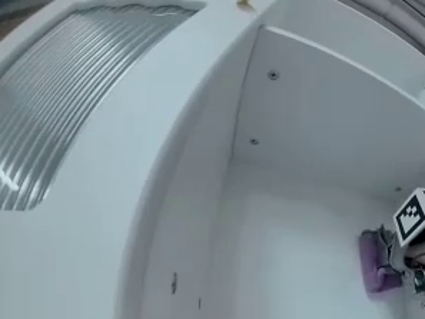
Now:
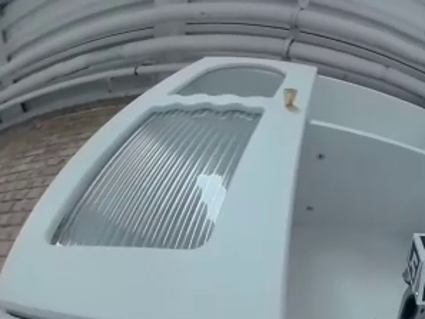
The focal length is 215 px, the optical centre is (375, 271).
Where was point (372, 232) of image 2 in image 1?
[329, 183]
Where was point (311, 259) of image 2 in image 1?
[247, 206]
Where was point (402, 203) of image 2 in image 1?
[371, 155]
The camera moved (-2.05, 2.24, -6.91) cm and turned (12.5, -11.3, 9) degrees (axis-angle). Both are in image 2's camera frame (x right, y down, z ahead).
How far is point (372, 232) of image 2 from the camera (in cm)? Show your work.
Same point in image 1: (329, 183)
Lens distortion: too large to triangulate
Depth by eye ≈ 54.7 cm
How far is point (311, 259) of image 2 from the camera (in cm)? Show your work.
Same point in image 1: (247, 206)
Lens distortion: too large to triangulate
Depth by eye ≈ 45.4 cm
